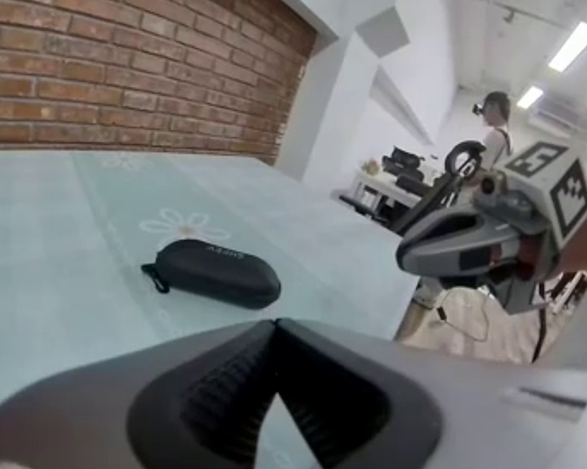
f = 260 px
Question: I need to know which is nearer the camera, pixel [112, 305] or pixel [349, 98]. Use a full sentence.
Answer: Of pixel [112, 305] and pixel [349, 98], the camera is closer to pixel [112, 305].

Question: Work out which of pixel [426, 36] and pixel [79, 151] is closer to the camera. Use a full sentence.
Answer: Looking at pixel [426, 36] and pixel [79, 151], what sits nearer the lens is pixel [79, 151].

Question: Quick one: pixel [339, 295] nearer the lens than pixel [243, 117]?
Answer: yes

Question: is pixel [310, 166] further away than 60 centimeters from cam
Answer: yes

